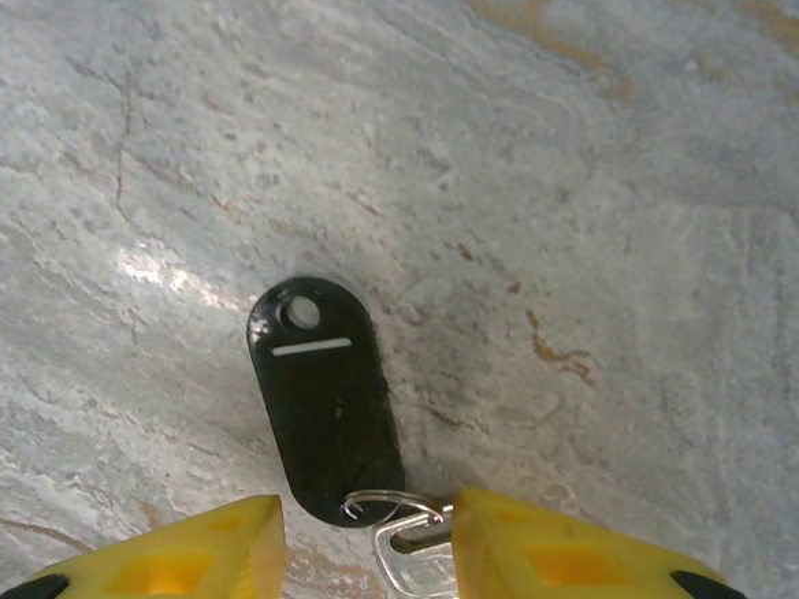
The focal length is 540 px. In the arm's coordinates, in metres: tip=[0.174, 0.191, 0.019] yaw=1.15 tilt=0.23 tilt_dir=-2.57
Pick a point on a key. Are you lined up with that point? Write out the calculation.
Key: pixel (405, 569)
Where the gripper would land: (374, 499)
Error right in the image ≈ 0.005 m
Error up in the image ≈ -0.019 m
Image right, in the arm's axes = (cos(yaw), sin(yaw)) = (cos(1.15), sin(1.15)) = (0.408, 0.913)
Image up, in the arm's axes = (-sin(yaw), cos(yaw)) = (-0.913, 0.408)
Move = error right × image right + error up × image up = 0.005 × (0.408, 0.913) + (-0.019) × (-0.913, 0.408) = (0.019, -0.003) m
Goal = tip + move = (0.174, 0.191) + (0.019, -0.003) = (0.193, 0.188) m
Length of the move = √(0.019² + (-0.003)²) = 0.019 m
Lined up (within 0.02 m)? 0.019 < 0.02, so yes
